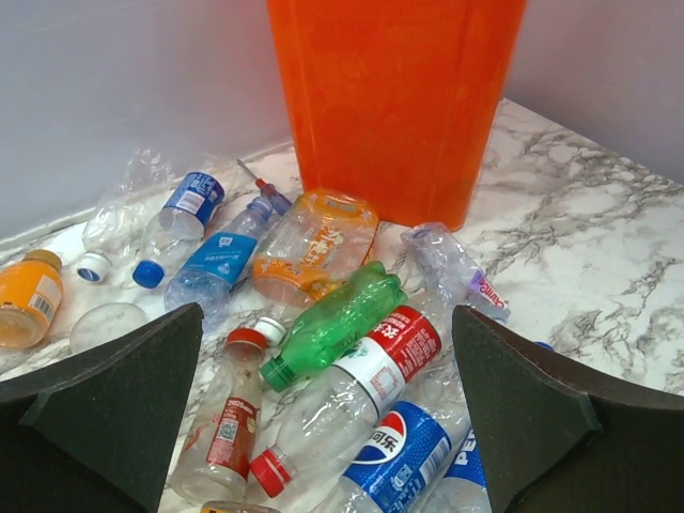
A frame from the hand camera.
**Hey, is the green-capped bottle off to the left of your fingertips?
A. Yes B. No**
A

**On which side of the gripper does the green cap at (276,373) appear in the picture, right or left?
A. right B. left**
B

